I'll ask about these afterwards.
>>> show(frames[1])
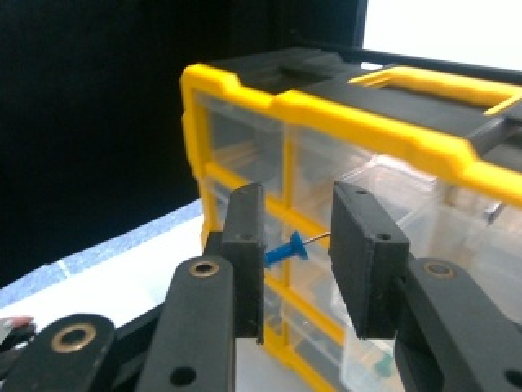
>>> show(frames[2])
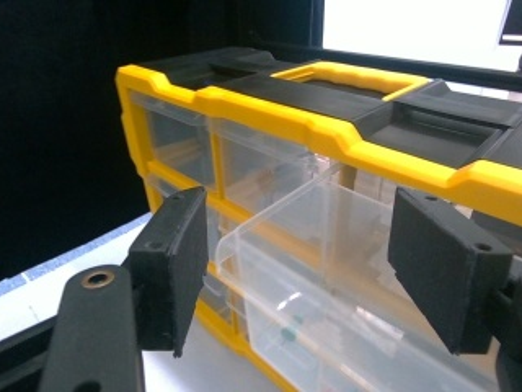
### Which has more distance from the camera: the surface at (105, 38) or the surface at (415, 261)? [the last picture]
the surface at (105, 38)

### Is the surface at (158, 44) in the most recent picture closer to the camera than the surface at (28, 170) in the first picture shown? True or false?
false

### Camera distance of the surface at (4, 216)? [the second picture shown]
44.7 inches

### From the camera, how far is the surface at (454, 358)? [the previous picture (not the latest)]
2.0 inches

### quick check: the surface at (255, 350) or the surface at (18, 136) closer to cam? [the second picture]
the surface at (255, 350)

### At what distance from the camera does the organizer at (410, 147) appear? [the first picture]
7.3 inches

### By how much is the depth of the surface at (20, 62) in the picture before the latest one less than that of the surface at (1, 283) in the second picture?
9.4 inches

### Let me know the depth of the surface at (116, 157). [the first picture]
49.2 inches

